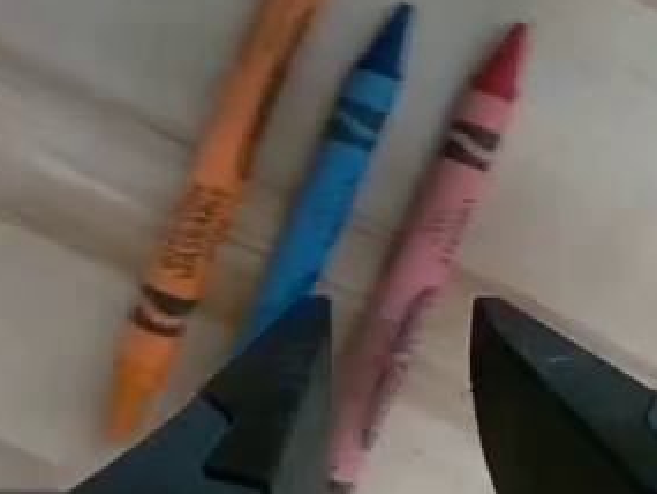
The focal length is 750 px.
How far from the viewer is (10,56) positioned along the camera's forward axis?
114 mm

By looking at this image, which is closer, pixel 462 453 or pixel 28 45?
pixel 28 45

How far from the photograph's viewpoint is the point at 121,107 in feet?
0.39

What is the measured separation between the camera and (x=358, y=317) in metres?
0.13

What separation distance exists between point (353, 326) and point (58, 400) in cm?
4.9

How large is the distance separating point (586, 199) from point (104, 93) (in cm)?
8.2

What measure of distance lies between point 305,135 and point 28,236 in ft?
0.15

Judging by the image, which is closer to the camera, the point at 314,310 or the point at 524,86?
the point at 314,310

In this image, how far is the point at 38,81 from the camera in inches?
4.54

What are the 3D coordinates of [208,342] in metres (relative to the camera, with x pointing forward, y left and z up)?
(0.124, 0.019, -0.015)

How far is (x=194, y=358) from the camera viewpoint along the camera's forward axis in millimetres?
125

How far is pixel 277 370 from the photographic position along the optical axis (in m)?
0.08

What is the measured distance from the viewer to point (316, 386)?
8.1cm

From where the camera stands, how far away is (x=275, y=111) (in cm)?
11.9

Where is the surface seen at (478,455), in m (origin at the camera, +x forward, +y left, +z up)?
(0.135, -0.027, -0.037)

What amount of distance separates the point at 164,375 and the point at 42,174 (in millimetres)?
37

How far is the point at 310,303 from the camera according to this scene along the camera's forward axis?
10.4cm

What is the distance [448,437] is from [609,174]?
2.13 inches

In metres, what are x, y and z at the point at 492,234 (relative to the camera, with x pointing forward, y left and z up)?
(0.128, -0.028, 0.002)
